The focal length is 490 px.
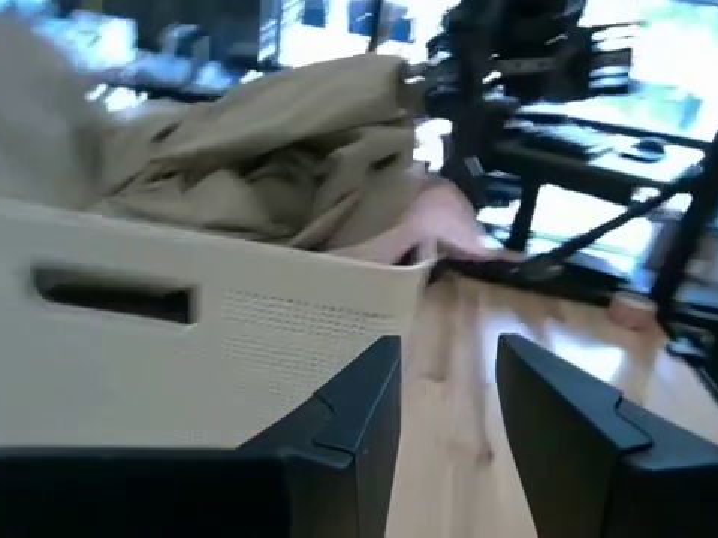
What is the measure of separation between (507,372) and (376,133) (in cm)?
26.2

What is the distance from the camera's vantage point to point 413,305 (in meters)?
0.247

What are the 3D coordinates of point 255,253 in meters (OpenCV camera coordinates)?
(-0.049, -0.007, 0.235)

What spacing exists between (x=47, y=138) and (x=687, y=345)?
0.878m

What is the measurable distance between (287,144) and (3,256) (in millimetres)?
188

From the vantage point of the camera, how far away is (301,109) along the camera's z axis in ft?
1.139

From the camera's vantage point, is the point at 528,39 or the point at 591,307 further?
the point at 591,307

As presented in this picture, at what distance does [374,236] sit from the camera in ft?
1.055

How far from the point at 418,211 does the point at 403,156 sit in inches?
2.05

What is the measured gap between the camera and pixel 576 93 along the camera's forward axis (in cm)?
39.8

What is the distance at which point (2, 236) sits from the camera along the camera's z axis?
229 mm

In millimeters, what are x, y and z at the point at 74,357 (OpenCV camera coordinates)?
(-147, 46, 259)

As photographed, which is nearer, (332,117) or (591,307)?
(332,117)

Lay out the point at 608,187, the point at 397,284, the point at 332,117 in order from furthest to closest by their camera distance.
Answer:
the point at 608,187
the point at 332,117
the point at 397,284

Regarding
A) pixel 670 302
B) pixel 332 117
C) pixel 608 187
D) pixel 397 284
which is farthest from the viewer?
pixel 608 187

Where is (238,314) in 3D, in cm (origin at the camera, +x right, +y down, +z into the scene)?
(-6.1, 2.3, 25.1)

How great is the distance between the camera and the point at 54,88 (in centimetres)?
41.4

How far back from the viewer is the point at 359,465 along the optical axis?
6.0cm

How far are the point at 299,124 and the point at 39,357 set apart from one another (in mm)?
209

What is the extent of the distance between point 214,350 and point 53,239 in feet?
0.297

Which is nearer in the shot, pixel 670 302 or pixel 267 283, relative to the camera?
pixel 267 283

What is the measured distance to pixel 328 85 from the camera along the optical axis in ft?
1.141

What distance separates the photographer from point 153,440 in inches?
11.14
